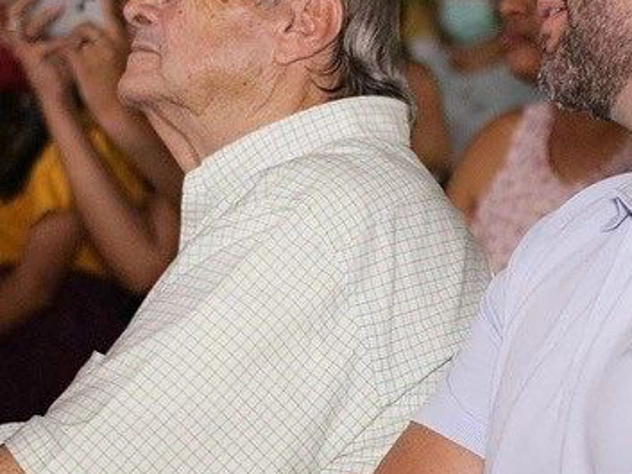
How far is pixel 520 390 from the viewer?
1384 millimetres

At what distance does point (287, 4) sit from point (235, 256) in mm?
461

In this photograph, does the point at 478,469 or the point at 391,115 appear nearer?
the point at 478,469

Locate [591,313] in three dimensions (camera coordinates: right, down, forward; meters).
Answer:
(0.22, 0.06, 1.32)

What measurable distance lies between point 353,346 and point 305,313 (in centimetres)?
7

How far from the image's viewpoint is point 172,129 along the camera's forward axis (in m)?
1.97

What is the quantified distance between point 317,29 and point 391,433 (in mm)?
520

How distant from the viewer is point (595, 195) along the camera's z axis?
1.55 metres

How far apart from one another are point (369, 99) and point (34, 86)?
1449 millimetres

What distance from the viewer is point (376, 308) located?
5.23ft

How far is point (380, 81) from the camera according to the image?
6.40 feet

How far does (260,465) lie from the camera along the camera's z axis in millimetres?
1516

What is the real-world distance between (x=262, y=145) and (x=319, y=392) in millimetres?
341

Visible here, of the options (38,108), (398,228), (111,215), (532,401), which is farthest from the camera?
(38,108)

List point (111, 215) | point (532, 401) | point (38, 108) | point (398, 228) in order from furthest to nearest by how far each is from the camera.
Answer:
point (38, 108)
point (111, 215)
point (398, 228)
point (532, 401)

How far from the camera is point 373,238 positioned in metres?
1.61

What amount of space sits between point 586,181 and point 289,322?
1637 millimetres

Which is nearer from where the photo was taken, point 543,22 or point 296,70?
point 543,22

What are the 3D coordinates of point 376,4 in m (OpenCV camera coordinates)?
(0.07, -0.28, 1.96)

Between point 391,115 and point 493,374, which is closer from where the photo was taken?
point 493,374

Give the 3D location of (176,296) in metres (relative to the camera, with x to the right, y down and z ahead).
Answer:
(-0.13, 0.06, 1.56)

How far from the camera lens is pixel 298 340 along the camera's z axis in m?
1.54

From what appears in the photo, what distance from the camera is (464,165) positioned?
3379 mm
